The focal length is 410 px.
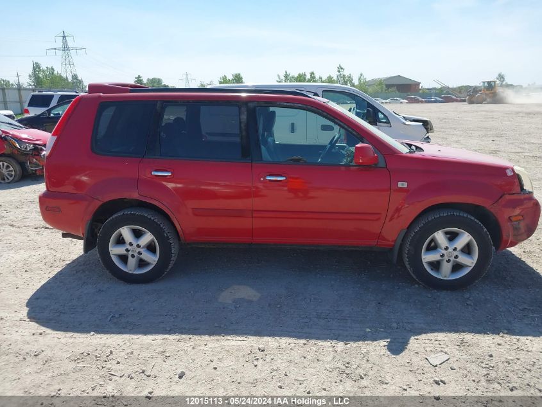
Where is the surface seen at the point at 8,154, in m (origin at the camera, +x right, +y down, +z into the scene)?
(-5.69, -1.06, 8.84)

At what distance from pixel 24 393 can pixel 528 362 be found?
11.3ft

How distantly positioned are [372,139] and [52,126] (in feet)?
40.3

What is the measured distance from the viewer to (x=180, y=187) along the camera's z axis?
12.9 feet

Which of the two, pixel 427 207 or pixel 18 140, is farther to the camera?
pixel 18 140

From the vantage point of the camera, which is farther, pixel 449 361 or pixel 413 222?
pixel 413 222

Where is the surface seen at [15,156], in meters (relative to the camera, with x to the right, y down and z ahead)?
(-5.55, -1.02, 8.86)

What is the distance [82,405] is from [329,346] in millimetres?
1723

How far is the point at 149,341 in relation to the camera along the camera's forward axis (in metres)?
3.20

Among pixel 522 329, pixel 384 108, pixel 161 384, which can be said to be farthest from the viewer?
pixel 384 108

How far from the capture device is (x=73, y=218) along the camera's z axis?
4.08 meters

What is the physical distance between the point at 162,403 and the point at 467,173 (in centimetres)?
322

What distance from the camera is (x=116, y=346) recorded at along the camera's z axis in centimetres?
313

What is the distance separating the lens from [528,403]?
2536mm

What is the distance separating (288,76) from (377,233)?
197 feet

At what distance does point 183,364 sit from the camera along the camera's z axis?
2.92 m

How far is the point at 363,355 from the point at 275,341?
67 centimetres

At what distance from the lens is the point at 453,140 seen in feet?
52.9

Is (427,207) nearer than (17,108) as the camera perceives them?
Yes

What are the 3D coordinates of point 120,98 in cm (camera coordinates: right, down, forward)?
(-151, -106, 409)

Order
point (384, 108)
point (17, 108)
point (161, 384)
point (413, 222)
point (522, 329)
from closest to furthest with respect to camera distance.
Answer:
point (161, 384)
point (522, 329)
point (413, 222)
point (384, 108)
point (17, 108)

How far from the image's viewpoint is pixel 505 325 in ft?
11.1

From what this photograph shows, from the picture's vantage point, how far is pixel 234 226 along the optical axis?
4023 mm
